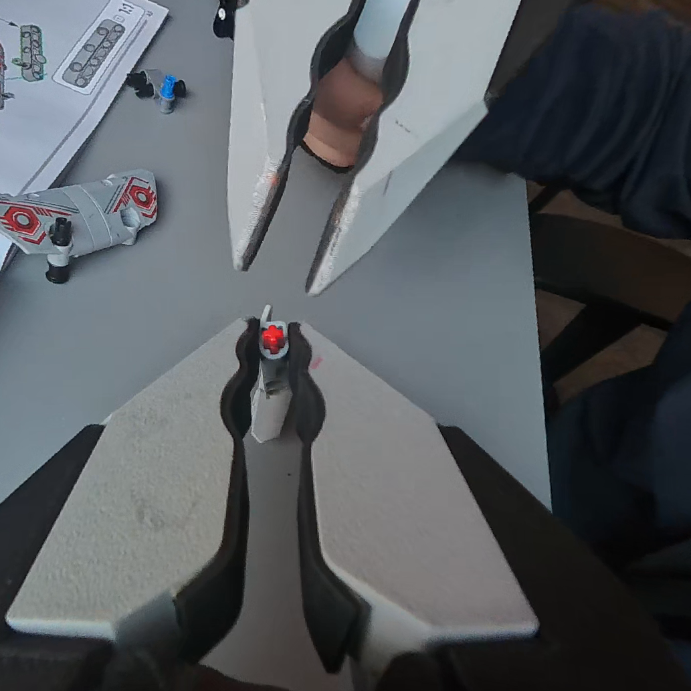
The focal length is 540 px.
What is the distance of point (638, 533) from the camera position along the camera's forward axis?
290 mm

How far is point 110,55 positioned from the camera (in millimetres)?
253

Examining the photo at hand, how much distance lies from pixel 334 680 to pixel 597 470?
0.225m

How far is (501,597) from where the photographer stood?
0.226ft

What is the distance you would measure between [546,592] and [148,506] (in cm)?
5.5

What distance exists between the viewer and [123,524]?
0.235 ft

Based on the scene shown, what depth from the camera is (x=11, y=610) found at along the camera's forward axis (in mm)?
59

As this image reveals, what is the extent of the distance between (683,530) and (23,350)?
0.972 feet

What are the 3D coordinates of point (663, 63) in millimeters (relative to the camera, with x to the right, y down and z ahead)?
(181, -163, 355)

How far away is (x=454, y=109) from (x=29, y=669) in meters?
0.141

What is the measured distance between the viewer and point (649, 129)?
367mm

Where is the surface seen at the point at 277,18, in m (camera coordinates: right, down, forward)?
(-0.018, -0.079, 0.136)

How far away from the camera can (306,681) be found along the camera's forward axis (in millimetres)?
157

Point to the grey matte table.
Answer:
(65, 429)

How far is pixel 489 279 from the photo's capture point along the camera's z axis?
0.299m
